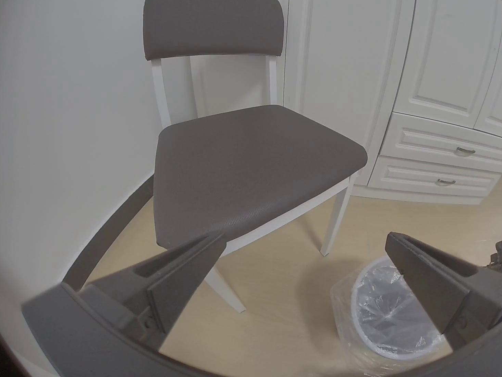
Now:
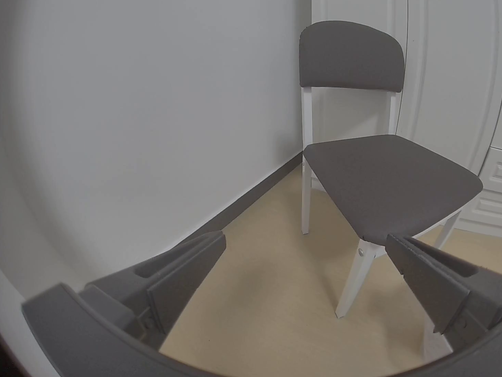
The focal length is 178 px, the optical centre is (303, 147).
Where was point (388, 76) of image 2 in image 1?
[259, 39]
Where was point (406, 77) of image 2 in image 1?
[287, 38]
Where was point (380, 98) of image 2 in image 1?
[261, 63]
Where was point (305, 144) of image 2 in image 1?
[162, 126]
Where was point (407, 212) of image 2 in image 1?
[224, 205]
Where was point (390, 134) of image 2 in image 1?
[271, 105]
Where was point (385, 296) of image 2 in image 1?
[288, 280]
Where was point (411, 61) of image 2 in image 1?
[295, 20]
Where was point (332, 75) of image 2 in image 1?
[183, 40]
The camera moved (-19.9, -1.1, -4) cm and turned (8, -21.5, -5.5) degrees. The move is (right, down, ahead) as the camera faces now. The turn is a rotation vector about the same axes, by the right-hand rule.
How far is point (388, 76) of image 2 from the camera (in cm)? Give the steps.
In image 1: (259, 39)
Lens distortion: too large to triangulate
Estimated depth: about 53.9 cm
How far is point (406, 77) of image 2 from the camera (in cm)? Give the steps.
In image 1: (287, 38)
Lens distortion: too large to triangulate
Estimated depth: about 58.5 cm
